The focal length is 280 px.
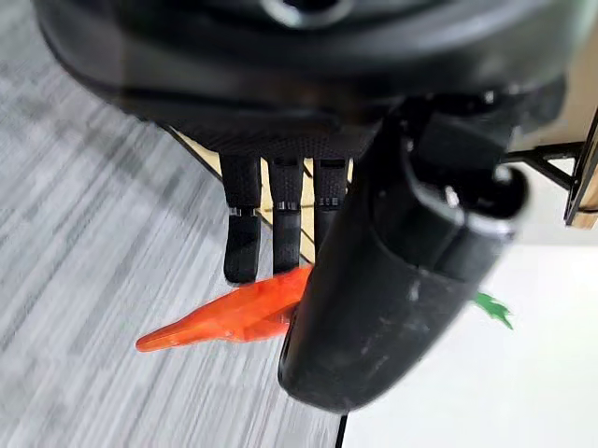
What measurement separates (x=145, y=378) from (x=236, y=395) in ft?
1.246

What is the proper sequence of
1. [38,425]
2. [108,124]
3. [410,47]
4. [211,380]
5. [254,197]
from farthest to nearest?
1. [211,380]
2. [108,124]
3. [38,425]
4. [254,197]
5. [410,47]

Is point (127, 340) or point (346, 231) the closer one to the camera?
point (346, 231)

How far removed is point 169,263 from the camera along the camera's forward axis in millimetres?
803

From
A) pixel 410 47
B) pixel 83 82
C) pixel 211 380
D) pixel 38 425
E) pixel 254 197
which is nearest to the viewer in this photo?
pixel 410 47

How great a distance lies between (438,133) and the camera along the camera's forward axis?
0.163ft

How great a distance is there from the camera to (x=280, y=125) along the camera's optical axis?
6.2cm

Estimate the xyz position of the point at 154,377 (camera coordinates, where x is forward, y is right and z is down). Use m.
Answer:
(0.762, -0.421, 0.381)

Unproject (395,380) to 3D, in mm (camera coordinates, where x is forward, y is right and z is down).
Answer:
(73, 21, 37)

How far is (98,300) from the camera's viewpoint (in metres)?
0.651

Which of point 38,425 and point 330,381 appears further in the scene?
point 38,425

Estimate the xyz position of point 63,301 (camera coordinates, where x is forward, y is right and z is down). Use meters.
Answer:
(0.596, -0.522, 0.140)

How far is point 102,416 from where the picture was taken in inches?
25.66

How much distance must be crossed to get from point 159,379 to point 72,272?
365mm

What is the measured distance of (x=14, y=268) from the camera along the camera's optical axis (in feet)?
1.747

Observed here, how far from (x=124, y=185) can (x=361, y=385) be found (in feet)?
2.644

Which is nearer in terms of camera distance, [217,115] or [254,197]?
[217,115]

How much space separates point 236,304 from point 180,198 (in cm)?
77.4

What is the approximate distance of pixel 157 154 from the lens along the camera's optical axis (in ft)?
2.549

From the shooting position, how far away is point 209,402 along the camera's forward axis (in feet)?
3.021

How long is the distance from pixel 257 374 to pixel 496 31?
124.0 centimetres

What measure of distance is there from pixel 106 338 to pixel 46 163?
40.1 cm

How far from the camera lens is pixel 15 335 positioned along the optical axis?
0.528 meters
